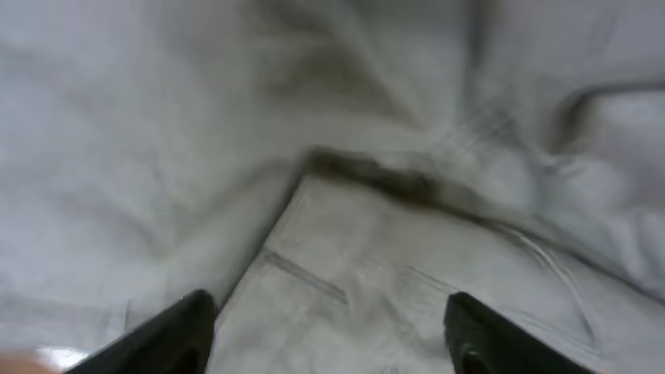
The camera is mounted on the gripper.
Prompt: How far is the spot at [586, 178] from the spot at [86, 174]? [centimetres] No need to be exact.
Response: 24 cm.

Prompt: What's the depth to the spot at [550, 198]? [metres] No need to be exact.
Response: 0.16 m.

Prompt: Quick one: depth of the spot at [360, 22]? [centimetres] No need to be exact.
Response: 13 cm.

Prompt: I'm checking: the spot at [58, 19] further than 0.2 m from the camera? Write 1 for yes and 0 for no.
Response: 0

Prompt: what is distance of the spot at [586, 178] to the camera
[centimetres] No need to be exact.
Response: 15 cm.

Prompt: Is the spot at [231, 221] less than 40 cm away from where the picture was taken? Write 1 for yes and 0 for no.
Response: 1

